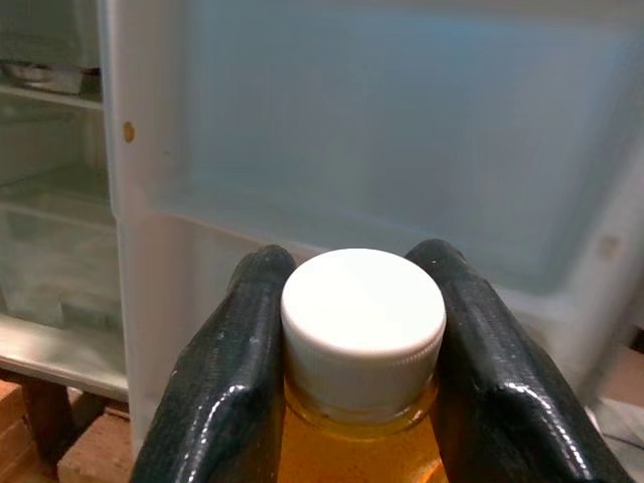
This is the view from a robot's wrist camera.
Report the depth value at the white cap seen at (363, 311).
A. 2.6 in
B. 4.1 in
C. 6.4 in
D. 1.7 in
A
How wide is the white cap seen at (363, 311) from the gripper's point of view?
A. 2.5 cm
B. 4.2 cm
A
